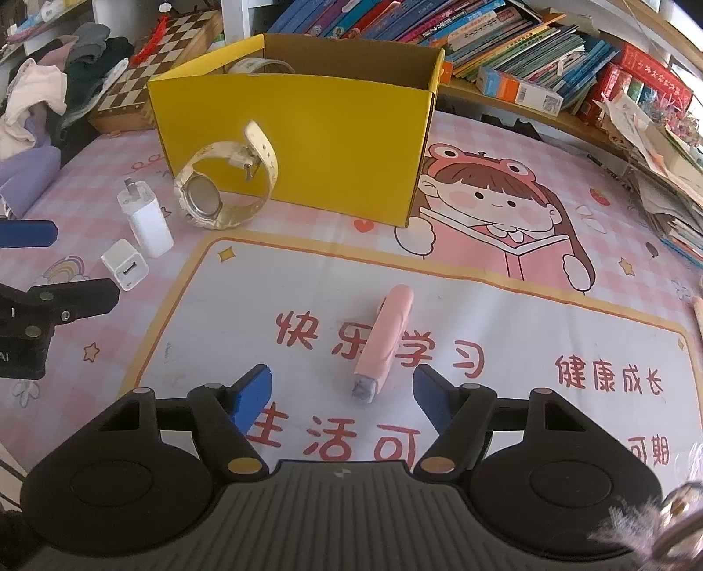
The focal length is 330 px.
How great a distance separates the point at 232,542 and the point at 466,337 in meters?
0.195

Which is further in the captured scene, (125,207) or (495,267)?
(495,267)

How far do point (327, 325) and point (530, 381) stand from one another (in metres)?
0.141

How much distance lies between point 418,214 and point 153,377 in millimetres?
243

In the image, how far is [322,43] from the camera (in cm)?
32.0

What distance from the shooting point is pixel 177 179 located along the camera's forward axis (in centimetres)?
21.8

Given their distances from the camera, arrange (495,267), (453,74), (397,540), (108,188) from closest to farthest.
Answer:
1. (397,540)
2. (495,267)
3. (108,188)
4. (453,74)

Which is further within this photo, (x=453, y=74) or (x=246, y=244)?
(x=453, y=74)

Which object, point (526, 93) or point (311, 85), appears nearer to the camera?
point (311, 85)

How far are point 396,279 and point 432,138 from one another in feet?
0.798

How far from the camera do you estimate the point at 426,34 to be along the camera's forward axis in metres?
0.401

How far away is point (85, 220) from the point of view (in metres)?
0.268

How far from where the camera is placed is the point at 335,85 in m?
0.180

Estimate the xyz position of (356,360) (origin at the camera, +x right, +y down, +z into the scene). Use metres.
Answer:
(0.009, 0.041, 0.193)

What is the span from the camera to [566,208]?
305mm

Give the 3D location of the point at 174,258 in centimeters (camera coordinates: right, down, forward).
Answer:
(-13.3, -2.7, 23.7)

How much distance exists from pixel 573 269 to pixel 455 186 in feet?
0.472

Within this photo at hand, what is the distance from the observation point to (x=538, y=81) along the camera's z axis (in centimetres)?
40.4

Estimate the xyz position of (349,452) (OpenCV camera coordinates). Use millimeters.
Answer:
(5, 85, 160)

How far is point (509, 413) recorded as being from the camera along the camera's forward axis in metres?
0.080

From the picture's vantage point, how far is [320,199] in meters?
0.263

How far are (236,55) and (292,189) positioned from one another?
0.693 ft

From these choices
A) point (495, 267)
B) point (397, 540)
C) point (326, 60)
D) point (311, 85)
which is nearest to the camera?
point (397, 540)
